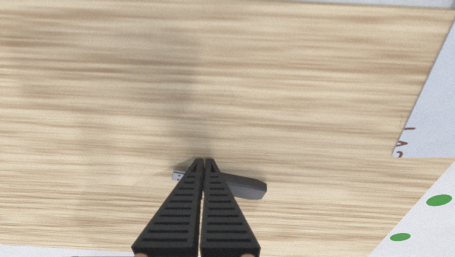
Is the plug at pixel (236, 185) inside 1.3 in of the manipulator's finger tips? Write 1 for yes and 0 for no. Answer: 1
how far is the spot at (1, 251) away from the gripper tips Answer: 223 mm.
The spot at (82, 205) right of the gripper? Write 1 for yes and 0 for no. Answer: 0
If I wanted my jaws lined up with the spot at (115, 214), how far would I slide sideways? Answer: That's 59 mm left.
